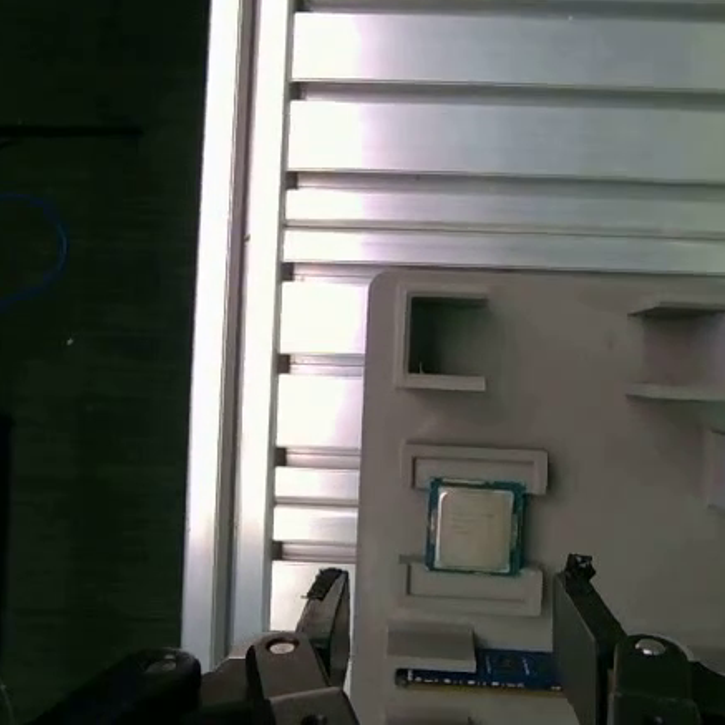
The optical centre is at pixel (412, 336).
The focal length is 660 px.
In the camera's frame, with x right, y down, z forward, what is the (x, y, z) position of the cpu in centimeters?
[2.4, 7.6, 26.0]

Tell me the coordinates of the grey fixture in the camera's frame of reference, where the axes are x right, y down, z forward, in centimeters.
[9.0, 5.9, 27.2]

